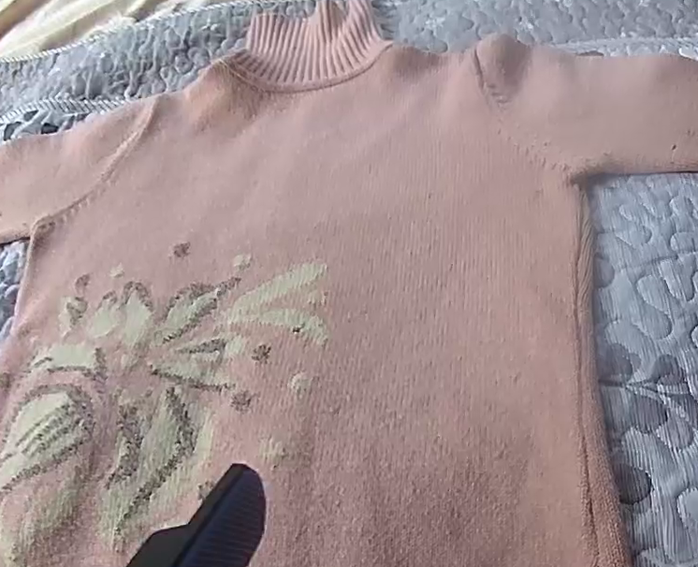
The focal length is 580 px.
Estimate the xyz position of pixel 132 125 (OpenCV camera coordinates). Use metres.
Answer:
(-0.222, -0.154, 0.533)

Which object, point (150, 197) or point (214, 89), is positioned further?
point (214, 89)

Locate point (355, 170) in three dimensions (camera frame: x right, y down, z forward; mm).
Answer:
(3, -86, 436)

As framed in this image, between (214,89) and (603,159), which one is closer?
(603,159)

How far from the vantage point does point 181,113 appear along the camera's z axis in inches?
21.01

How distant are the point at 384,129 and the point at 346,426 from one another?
256 mm

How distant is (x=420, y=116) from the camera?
456mm

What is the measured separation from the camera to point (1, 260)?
17.94 inches

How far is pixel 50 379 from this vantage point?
0.356 m

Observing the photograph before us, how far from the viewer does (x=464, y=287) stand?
0.340 metres

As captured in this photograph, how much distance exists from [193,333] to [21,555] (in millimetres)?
187

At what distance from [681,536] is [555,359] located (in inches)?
4.59

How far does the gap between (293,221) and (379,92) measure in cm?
15.8

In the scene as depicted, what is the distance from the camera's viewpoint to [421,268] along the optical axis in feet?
1.180

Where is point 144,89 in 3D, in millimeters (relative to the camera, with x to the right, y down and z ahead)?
(-237, -212, 590)

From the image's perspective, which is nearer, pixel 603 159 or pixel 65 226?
pixel 603 159

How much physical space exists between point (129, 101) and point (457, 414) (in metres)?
0.501

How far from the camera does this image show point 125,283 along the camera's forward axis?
1.324ft

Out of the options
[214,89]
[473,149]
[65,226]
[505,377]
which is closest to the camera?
[505,377]

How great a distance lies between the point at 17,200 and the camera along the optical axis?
494 mm

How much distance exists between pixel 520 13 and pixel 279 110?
25.9 centimetres

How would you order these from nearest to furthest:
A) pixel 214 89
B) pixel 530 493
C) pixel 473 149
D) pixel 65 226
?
pixel 530 493 < pixel 473 149 < pixel 65 226 < pixel 214 89

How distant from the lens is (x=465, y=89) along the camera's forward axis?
45.2cm
